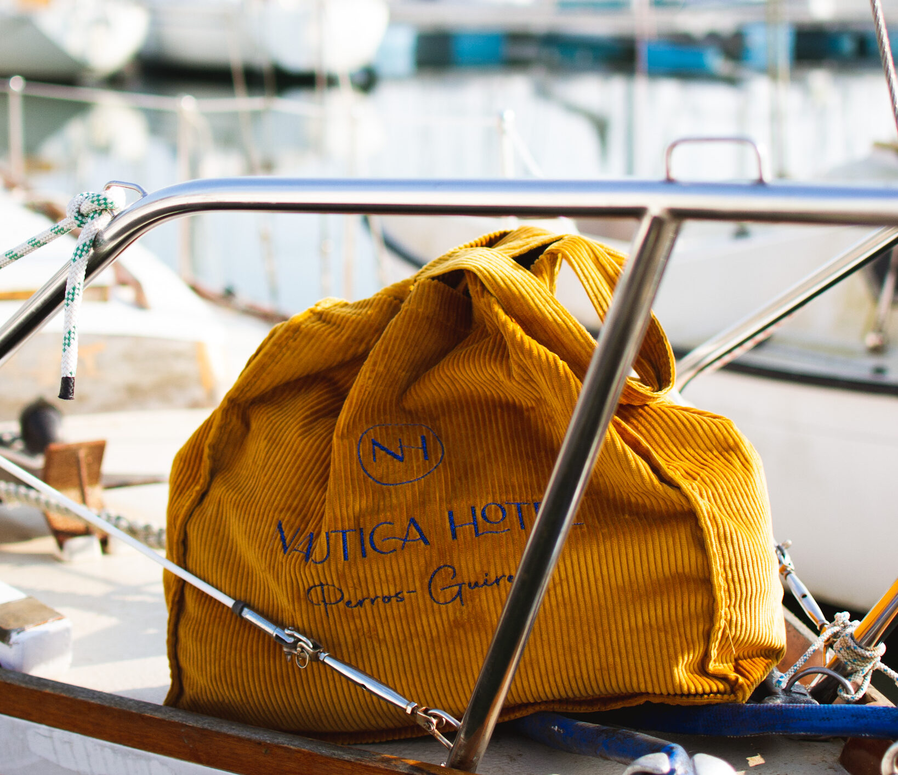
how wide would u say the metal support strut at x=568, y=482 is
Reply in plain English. It's about 2.5 cm across.
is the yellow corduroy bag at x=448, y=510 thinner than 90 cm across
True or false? True
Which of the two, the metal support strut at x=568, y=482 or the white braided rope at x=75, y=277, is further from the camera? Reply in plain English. I think the white braided rope.
